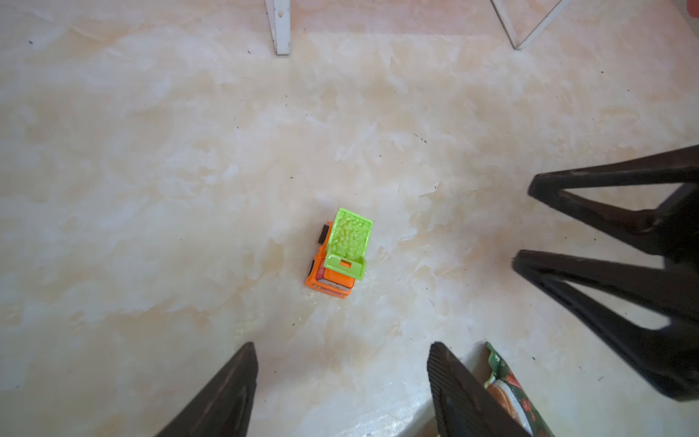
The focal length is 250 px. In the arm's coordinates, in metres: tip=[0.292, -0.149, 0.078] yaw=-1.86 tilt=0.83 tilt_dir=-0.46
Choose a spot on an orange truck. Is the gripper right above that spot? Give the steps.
Orange truck: at (331, 283)
Spot straight below the gripper: (321, 335)
Offset right in the picture ≈ 0.002 m
Offset up in the picture ≈ 0.029 m
Picture right, in the arm's axes = (cos(yaw), sin(yaw)) = (cos(-1.86), sin(-1.86)) = (-0.285, -0.958)
Picture up, in the arm's axes = (-sin(yaw), cos(yaw)) = (0.958, -0.285)
Move = offset right × picture right + offset up × picture up = 0.002 × (-0.285, -0.958) + 0.029 × (0.958, -0.285) = (0.027, -0.010) m
Goal = tip + move = (0.292, -0.149) + (0.027, -0.010) = (0.319, -0.159) m
Distance to move = √(0.027² + (-0.010)²) = 0.029 m
Lined up (within 0.02 m)? 0.029 ≥ 0.02, so no
